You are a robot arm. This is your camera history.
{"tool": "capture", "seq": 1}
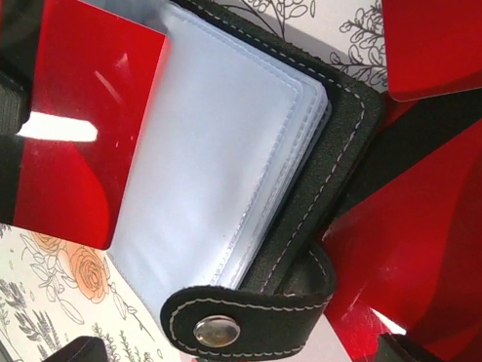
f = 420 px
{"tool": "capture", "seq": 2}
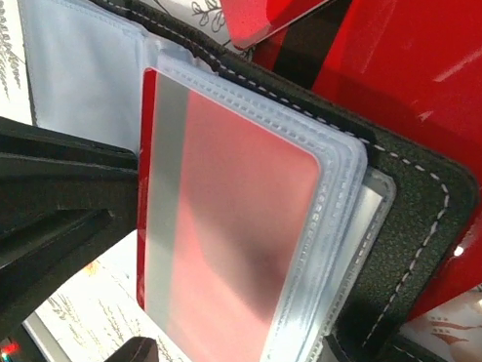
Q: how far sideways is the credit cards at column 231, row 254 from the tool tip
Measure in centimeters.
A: Left: 0.4 centimeters
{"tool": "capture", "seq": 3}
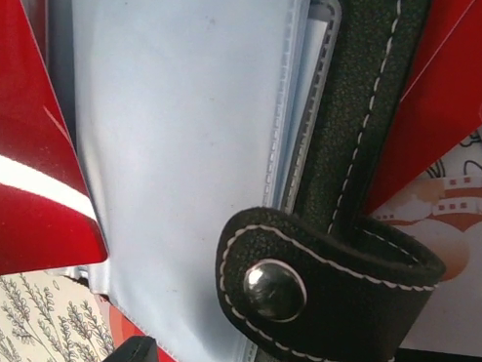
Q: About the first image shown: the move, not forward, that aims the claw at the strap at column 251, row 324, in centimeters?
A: Right: 0.1 centimeters; up: 1.2 centimeters
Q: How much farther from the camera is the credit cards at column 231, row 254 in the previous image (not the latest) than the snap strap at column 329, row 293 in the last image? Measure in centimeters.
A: 4.3 centimeters
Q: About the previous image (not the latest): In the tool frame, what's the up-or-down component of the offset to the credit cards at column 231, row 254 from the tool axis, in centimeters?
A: Up: 1.8 centimeters
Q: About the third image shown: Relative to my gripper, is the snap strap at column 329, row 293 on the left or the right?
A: Right
